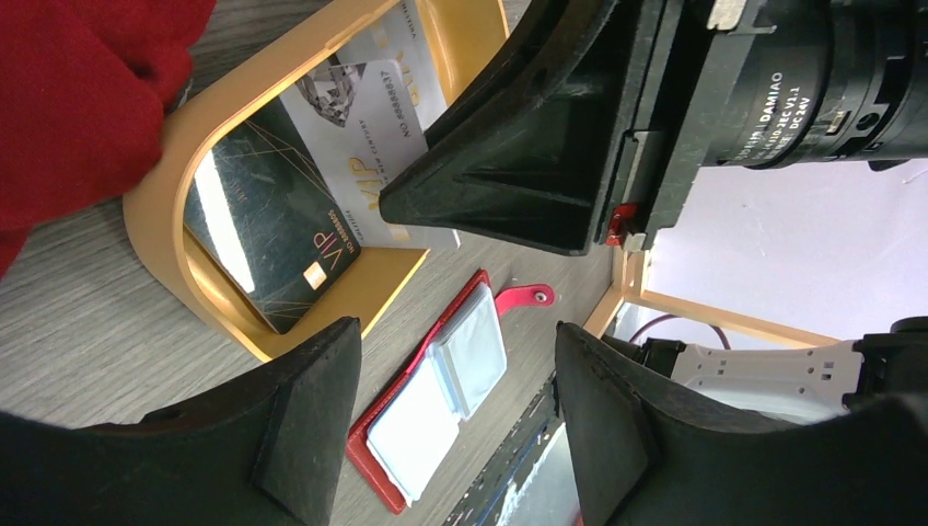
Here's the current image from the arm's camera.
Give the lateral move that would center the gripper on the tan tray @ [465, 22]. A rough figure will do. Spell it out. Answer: three millimetres to the right
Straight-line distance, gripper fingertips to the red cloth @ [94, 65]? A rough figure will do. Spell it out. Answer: one hundred nineteen millimetres
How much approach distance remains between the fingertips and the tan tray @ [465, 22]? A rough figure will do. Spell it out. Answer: one hundred fifty-eight millimetres
